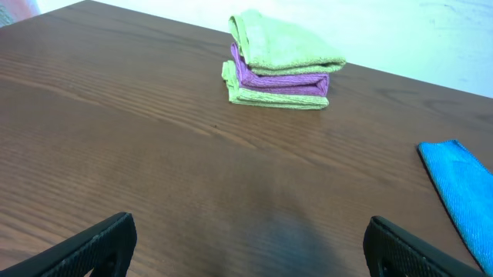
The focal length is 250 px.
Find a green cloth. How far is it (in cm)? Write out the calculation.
Pixel: (283, 50)
Edges: (232, 33), (335, 70)
Apparent size = √((335 − 232)² + (70 − 33)²) = 109 px
True size ≈ 16.1 cm
Depth = focal length × true size / apparent size = 250 × 16.1 / 109 = 36.9 cm
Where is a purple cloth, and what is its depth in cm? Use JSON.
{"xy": [309, 84], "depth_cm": 37.5}
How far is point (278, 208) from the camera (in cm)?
26.6
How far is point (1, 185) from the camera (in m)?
0.239
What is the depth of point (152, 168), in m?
0.280
